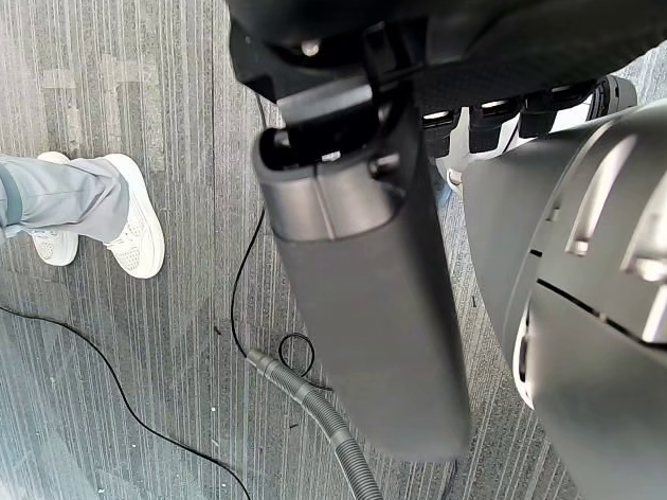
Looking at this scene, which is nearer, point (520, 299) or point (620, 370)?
point (620, 370)

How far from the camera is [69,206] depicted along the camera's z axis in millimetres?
559

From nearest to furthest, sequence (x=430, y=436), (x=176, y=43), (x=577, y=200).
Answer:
1. (x=430, y=436)
2. (x=577, y=200)
3. (x=176, y=43)

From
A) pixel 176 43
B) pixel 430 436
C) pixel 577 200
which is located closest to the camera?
pixel 430 436

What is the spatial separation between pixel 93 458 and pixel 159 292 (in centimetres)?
54.6

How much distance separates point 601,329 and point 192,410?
2.956ft

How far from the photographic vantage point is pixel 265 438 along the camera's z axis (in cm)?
77.7

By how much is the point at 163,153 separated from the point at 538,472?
40.89 inches

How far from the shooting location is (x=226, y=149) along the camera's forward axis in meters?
0.65

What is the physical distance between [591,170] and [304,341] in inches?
26.44

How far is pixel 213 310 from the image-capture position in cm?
73.1

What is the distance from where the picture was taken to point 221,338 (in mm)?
742

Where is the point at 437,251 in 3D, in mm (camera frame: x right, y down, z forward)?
(17, 0, 51)

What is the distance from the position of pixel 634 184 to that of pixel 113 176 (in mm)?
793

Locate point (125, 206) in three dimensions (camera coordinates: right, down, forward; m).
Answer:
(-0.435, -0.092, 0.680)

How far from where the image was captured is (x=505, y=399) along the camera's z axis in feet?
2.11

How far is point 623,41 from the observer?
0.05 meters

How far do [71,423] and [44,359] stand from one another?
189 millimetres

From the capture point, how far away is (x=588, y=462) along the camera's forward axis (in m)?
0.09

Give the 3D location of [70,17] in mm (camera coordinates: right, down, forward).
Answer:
(-529, -468, 643)

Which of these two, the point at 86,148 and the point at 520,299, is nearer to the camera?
the point at 520,299

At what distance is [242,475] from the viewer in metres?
0.80

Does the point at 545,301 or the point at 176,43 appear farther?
the point at 176,43
